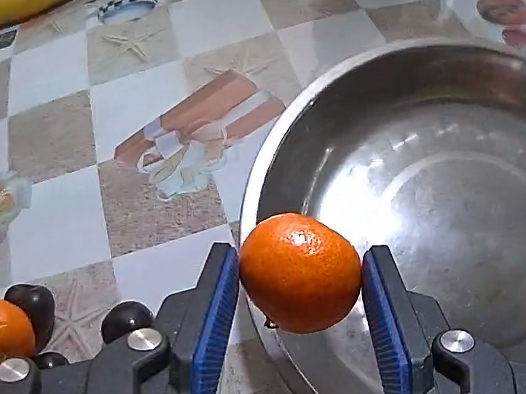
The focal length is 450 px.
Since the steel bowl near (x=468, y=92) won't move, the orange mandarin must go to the right in the image to meet it.
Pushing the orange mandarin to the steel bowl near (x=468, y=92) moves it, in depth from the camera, farther
